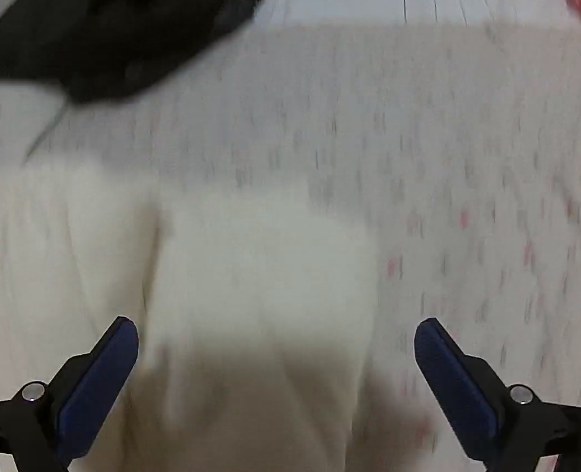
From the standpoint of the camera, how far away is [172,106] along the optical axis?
1.317 ft

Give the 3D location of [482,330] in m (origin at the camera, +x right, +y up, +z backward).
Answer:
(0.127, -0.062, -0.193)

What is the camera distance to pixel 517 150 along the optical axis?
26.4cm

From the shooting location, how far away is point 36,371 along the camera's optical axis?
0.112 metres

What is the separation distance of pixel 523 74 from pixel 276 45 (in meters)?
0.351

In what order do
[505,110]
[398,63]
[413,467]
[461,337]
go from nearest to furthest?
[413,467]
[461,337]
[505,110]
[398,63]

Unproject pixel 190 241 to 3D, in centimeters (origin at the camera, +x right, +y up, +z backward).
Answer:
(-5.7, -0.3, -19.0)

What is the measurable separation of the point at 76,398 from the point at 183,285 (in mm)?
106

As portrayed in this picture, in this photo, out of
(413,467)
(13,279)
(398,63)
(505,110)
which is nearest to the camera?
(13,279)

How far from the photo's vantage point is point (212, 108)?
0.381 m

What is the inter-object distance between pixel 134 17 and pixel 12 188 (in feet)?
1.181

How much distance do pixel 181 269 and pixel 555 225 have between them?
0.928 ft

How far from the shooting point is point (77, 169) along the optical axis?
15.6 centimetres

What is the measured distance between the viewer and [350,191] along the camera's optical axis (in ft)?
0.903

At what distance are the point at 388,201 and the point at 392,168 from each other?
0.036 meters

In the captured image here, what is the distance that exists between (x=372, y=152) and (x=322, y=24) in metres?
0.309

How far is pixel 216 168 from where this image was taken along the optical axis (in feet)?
1.031

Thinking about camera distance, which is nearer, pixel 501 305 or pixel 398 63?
pixel 501 305

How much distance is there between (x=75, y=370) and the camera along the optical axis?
7.6cm

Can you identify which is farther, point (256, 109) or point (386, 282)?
point (256, 109)

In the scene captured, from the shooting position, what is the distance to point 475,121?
289 mm

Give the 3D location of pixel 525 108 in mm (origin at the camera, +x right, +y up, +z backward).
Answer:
(259, 136, -288)

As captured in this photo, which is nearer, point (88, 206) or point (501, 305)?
point (88, 206)
